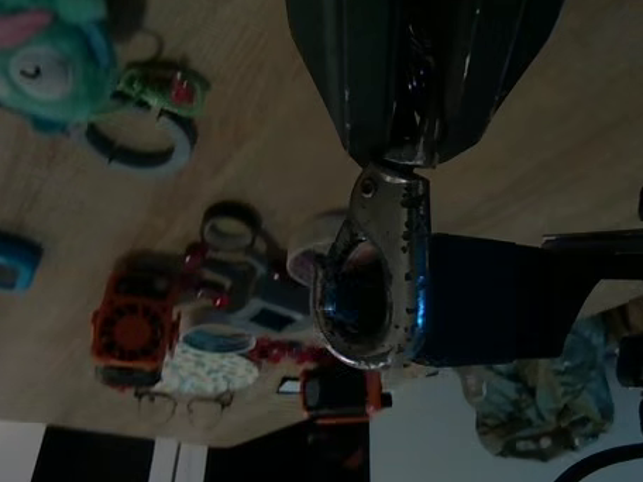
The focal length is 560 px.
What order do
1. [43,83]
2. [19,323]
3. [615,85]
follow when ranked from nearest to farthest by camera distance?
[43,83] → [615,85] → [19,323]

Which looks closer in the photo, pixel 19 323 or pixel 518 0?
pixel 518 0

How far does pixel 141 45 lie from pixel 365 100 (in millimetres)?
248

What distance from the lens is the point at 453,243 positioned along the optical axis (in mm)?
111

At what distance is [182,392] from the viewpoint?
77.6cm

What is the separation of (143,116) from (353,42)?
29.0 centimetres

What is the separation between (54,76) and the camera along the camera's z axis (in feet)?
0.812

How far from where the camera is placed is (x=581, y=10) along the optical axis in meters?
0.269

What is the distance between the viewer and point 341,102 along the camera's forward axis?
8.0 cm

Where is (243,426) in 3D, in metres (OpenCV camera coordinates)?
(-0.130, 0.310, 0.957)

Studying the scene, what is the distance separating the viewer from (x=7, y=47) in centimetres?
23.2

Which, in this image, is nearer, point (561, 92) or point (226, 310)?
point (561, 92)

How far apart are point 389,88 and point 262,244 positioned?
0.391 m

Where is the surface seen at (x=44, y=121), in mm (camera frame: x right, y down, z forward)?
(-135, -58, 281)

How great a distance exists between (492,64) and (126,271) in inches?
18.37

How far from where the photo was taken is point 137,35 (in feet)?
0.936

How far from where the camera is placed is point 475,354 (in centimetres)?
11.6
